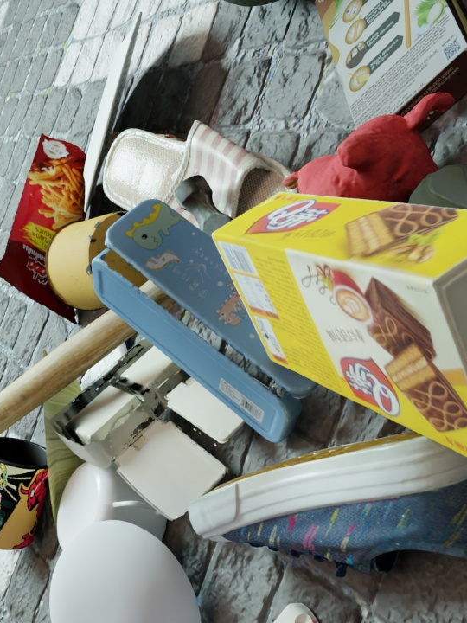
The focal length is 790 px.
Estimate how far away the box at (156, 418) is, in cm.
68.8
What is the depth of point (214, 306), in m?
0.59
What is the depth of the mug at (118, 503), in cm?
71.2
